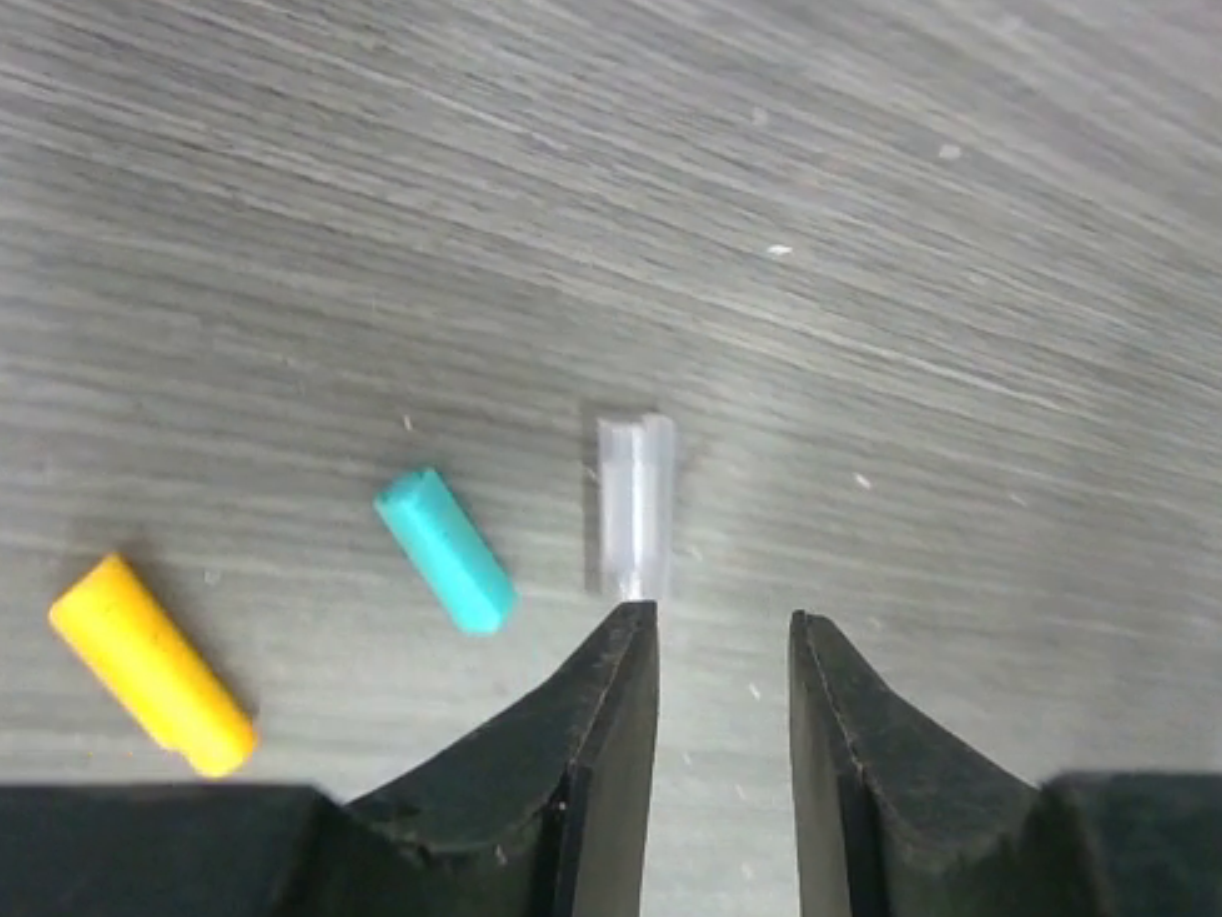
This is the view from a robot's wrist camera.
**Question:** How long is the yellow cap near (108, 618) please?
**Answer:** around 0.041 metres

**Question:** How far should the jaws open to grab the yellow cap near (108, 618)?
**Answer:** 0.013 metres or so.

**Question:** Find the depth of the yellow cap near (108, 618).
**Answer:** Depth: 0.154 metres.

